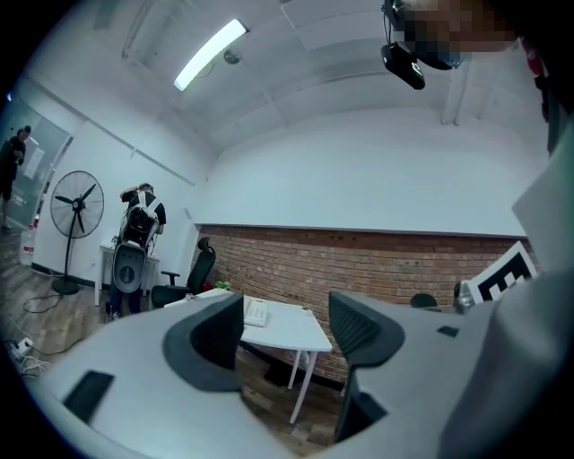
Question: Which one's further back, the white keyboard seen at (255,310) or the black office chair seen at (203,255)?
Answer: The black office chair.

